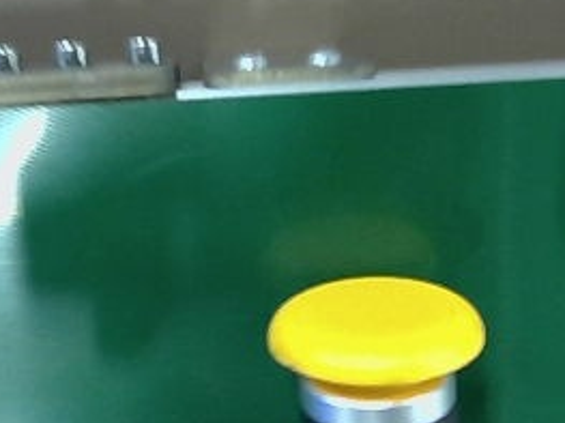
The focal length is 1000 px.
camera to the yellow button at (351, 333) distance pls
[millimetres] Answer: Somewhere near 191 millimetres.
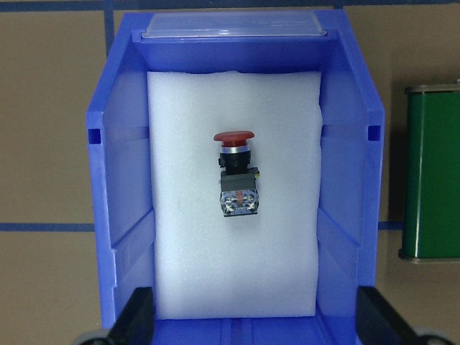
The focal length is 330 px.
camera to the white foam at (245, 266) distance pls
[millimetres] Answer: Somewhere near 351 millimetres.
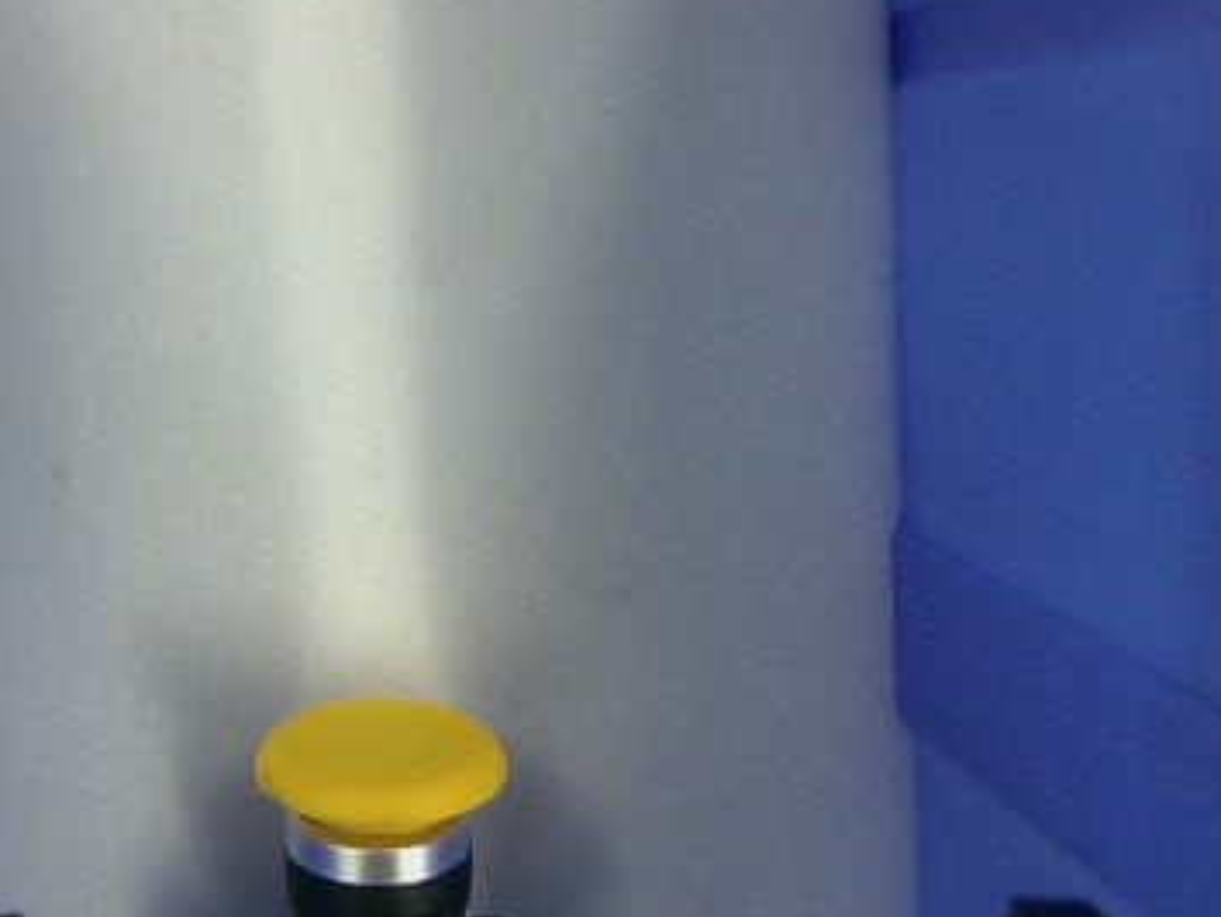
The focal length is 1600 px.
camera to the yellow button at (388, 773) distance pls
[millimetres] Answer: Somewhere near 244 millimetres.
